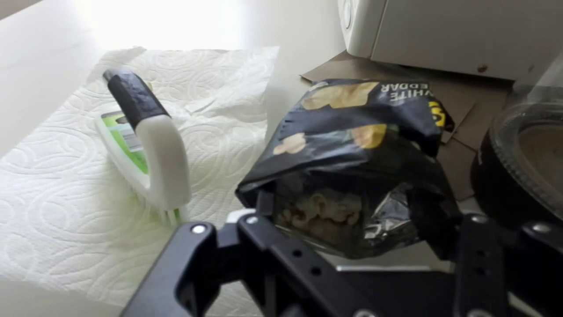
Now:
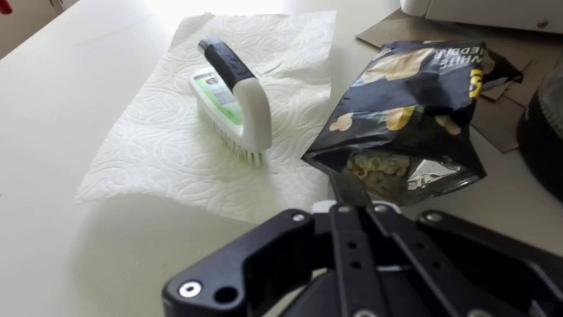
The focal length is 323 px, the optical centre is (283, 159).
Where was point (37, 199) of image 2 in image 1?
out of view
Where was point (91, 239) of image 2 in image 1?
out of view
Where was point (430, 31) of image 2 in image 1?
[376, 73]
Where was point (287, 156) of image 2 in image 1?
[213, 211]
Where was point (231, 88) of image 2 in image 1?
[134, 127]
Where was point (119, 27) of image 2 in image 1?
[27, 57]
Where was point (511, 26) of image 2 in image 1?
[454, 70]
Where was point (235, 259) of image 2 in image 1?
on the gripper
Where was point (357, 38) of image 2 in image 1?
[302, 77]
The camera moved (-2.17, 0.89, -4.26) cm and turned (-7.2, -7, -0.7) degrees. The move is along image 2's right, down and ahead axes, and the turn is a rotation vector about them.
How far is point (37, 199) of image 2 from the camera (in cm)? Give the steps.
Same point in image 1: out of view, so can't triangulate
Depth by eye ≈ 23.3 cm
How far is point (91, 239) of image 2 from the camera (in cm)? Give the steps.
Same point in image 1: out of view, so can't triangulate
Depth by eye ≈ 21.4 cm
